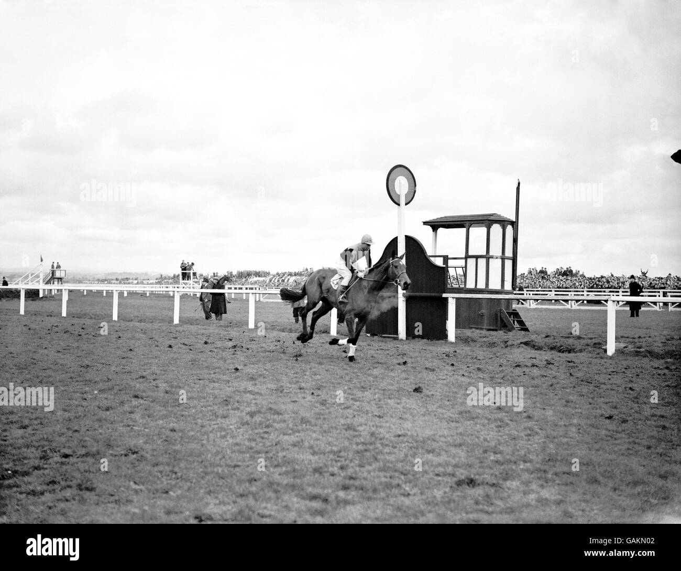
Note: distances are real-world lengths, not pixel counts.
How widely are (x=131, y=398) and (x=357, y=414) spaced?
2997mm

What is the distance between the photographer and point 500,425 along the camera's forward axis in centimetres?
649

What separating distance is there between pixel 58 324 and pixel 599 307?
25.2 metres

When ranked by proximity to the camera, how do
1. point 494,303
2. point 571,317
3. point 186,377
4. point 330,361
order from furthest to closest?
point 571,317
point 494,303
point 330,361
point 186,377

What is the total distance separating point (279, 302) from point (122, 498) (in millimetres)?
39077

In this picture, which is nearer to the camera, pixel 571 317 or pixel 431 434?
pixel 431 434

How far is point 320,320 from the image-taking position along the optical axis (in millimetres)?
21953

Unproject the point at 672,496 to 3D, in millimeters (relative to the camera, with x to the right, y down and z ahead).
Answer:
(2479, 1576, 4387)

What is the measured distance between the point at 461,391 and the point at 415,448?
3140 mm

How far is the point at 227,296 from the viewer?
45812 mm

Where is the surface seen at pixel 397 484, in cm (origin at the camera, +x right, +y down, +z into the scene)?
(44, 151, 446)

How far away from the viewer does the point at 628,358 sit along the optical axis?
11609mm

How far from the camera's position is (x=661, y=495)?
4.39 meters

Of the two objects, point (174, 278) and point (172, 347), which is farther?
point (174, 278)

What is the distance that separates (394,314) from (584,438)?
10.2 m

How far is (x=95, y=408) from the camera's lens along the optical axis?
705cm

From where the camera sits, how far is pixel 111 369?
32.2ft

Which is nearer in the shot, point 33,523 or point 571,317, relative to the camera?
point 33,523

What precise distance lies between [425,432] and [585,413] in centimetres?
234

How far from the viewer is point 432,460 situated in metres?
5.12

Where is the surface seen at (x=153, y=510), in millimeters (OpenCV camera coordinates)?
(-1261, 1519, 3971)

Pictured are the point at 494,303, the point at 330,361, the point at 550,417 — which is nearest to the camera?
the point at 550,417

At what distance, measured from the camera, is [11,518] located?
151 inches
